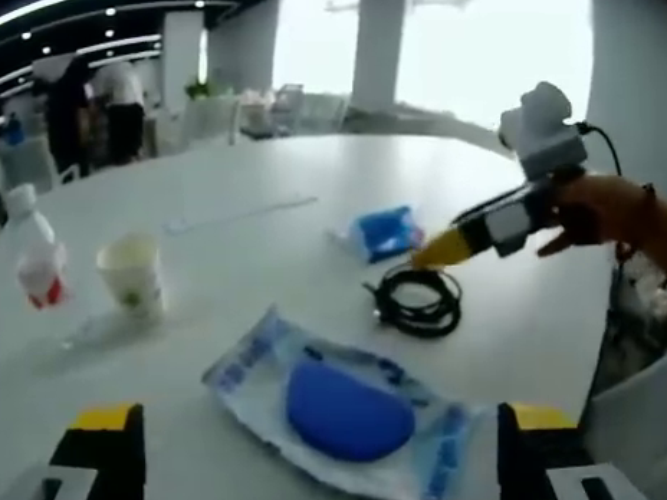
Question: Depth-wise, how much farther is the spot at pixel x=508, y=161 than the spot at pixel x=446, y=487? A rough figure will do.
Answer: Approximately 1.4 m.

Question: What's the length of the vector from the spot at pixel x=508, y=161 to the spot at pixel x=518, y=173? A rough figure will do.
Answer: Approximately 0.3 m.

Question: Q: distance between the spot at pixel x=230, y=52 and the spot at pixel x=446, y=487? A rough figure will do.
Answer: Approximately 6.1 m.

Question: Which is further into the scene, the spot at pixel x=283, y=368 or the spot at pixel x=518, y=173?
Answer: The spot at pixel x=518, y=173.

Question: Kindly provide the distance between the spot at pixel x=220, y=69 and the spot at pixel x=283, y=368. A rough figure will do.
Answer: Approximately 6.3 m.

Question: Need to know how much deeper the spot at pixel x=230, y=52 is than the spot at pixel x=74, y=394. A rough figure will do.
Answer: Approximately 4.3 m.

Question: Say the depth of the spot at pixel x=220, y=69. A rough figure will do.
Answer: Approximately 4.9 m.

